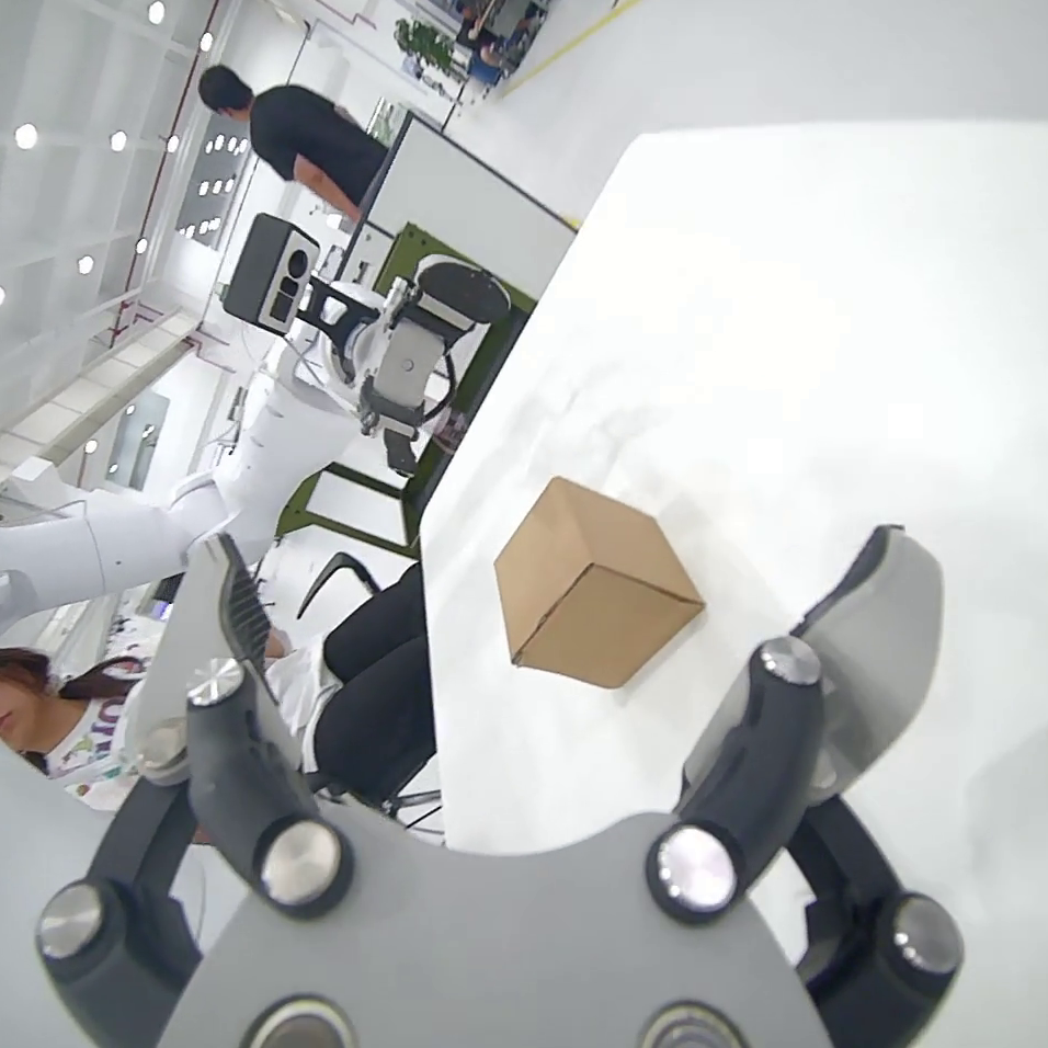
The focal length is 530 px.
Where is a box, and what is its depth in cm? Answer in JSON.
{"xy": [593, 584], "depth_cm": 27.0}
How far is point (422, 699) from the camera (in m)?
0.828
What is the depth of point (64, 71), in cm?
374.0
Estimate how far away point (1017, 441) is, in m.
0.187
